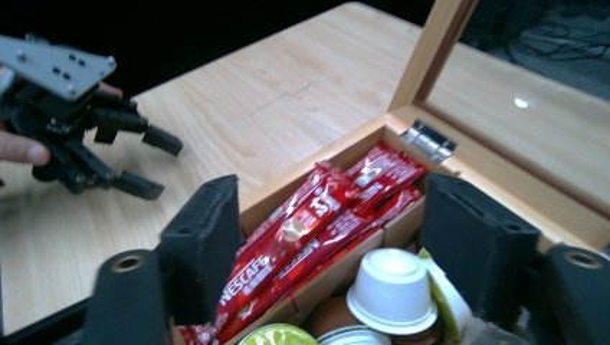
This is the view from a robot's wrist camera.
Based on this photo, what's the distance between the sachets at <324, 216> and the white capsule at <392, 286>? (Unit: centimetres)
5.7cm
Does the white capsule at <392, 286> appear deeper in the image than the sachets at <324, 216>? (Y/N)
N
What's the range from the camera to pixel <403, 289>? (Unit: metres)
0.170m
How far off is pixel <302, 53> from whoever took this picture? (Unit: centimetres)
47.4cm
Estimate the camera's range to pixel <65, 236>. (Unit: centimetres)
30.4cm
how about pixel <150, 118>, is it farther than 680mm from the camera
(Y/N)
N
